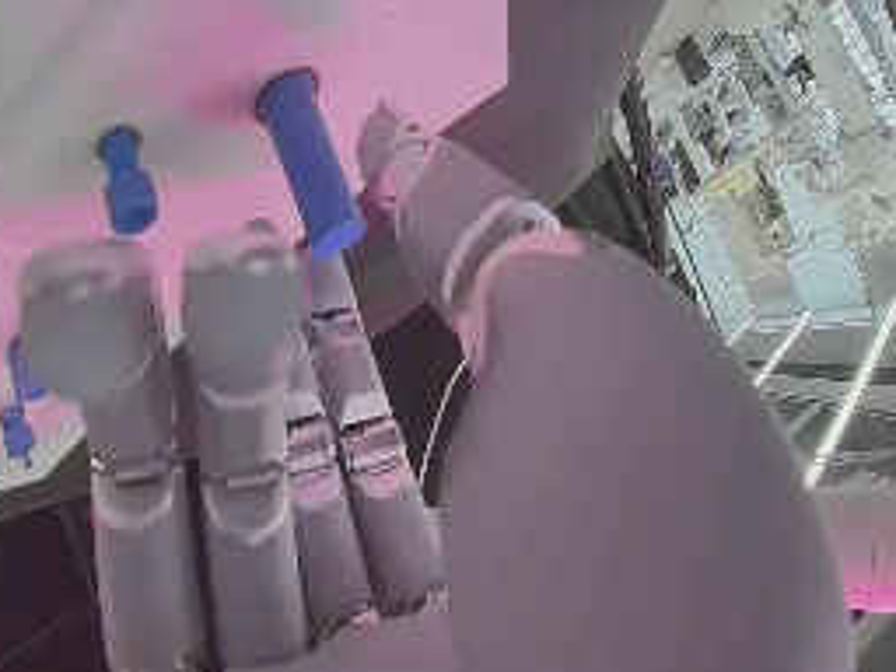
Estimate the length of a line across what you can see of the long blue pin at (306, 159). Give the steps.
Physical span ≈ 4.6 cm
Edge pixels: (279, 78), (338, 250)
Span in the image = √((338 − 279)² + (250 − 78)²) = 182 px
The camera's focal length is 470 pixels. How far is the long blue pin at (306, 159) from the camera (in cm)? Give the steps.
Distance = focal length × physical span / span in the image = 470 × 4.6 / 182 = 11.9 cm
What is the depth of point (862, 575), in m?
0.287
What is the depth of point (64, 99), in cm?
8.0
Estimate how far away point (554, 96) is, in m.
0.288
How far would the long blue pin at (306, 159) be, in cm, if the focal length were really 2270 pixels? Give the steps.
Distance = focal length × physical span / span in the image = 2270 × 4.6 / 182 = 57.4 cm
